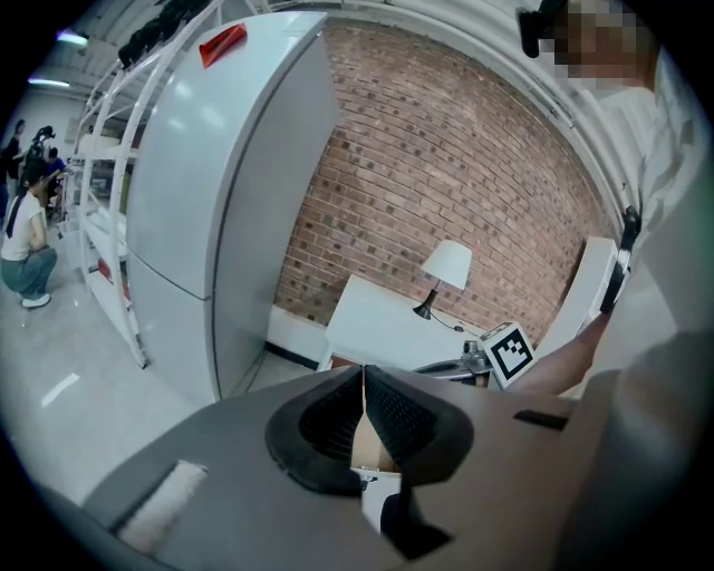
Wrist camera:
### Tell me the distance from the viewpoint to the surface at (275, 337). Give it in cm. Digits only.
103.8

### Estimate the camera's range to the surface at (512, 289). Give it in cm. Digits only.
95.5

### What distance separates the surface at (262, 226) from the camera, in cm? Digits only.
54.1

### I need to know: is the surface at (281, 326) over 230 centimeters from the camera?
no

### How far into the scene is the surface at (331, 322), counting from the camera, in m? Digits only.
0.432

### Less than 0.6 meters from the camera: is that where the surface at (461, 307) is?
no

